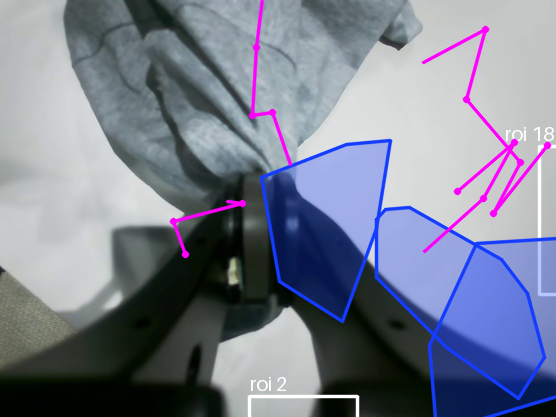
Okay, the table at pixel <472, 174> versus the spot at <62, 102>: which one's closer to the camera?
the spot at <62, 102>
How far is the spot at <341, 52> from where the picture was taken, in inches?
about 10.8 inches
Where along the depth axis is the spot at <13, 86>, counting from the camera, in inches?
about 7.8 inches
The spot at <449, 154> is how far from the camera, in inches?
about 14.3 inches
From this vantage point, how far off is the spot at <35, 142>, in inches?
about 8.2 inches
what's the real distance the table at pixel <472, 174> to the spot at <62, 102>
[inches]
about 16.3 inches
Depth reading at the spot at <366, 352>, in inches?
about 2.3 inches
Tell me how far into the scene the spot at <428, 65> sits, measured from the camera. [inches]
about 13.0 inches
